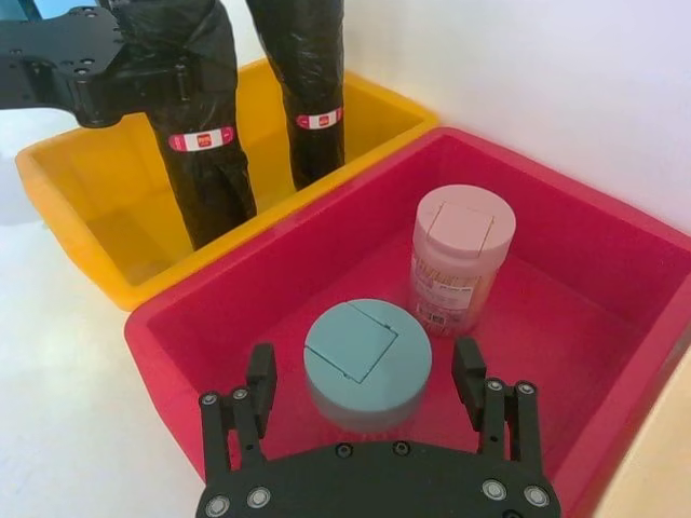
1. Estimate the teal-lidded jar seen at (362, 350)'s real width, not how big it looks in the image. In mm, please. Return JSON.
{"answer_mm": 47}
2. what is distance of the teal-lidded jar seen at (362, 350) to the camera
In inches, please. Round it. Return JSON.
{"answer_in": 6}
